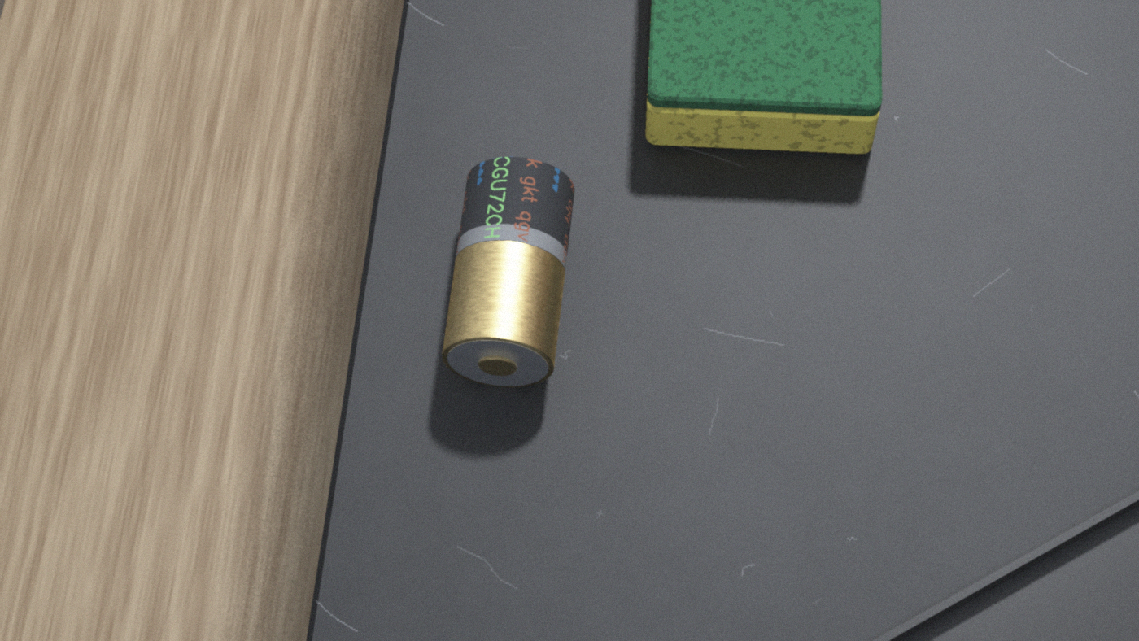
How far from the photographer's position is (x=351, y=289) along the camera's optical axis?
140.4 centimetres

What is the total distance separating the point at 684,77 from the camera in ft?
2.30

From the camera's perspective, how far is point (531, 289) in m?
0.67

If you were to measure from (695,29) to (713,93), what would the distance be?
2.4cm

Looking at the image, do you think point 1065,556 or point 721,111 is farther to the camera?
point 721,111

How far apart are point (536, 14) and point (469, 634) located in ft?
0.70

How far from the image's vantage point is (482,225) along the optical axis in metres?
0.68

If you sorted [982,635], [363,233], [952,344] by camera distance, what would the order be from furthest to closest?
[363,233] → [952,344] → [982,635]

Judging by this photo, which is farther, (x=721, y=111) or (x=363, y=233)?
(x=363, y=233)

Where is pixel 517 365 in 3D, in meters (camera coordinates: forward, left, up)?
(0.672, 0.015, -0.013)

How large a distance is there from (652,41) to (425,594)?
0.18 metres

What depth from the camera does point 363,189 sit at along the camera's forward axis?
143.6 cm

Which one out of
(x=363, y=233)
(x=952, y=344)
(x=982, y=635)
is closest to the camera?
(x=982, y=635)

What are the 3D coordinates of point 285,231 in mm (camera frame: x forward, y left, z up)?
(1423, 176, 55)

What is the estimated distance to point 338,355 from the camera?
138.4cm

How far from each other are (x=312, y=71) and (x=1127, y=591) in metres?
0.92

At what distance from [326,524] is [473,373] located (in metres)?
0.06

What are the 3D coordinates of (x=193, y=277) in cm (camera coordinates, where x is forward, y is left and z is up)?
(140.8, 23.0, 2.6)

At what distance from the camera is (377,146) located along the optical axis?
57.10 inches

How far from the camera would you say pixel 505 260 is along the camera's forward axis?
669 millimetres

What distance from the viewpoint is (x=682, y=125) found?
0.71m

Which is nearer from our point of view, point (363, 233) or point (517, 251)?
point (517, 251)

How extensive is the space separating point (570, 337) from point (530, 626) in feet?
0.30
